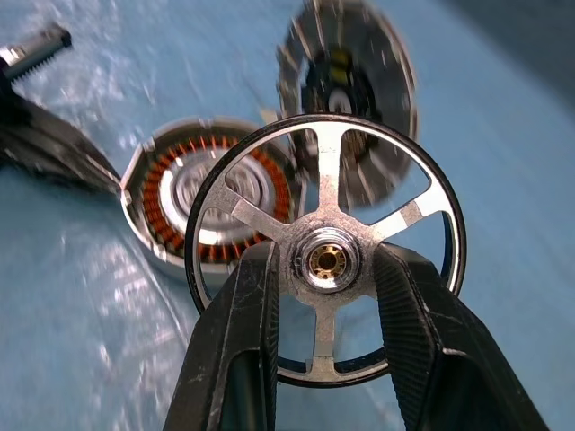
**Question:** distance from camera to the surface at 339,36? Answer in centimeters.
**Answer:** 14.4 cm

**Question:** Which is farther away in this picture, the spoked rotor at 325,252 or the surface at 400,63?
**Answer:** The surface at 400,63

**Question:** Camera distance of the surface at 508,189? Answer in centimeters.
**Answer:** 27.4 cm

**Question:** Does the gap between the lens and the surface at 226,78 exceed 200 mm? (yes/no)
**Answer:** Yes

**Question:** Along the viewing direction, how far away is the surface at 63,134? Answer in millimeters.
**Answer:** 191 mm

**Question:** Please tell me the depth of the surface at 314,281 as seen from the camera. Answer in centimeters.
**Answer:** 9.9 cm

